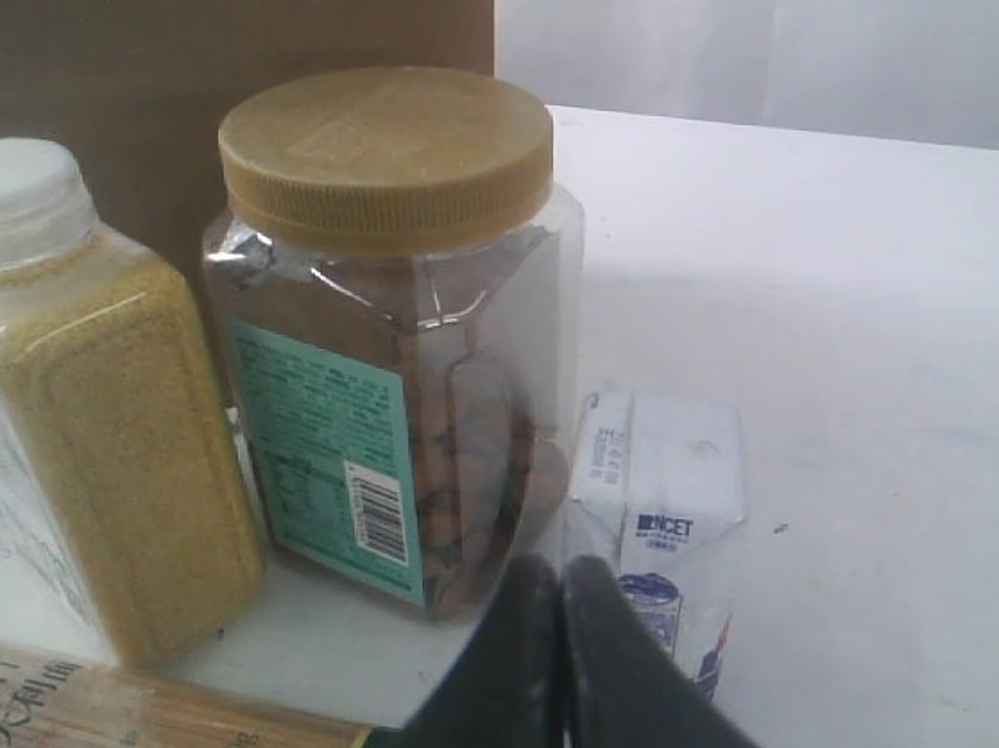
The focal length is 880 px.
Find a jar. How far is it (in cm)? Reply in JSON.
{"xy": [394, 246], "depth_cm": 23.0}
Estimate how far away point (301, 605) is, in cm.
31.8
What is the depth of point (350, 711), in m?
0.285
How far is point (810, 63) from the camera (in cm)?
72.2
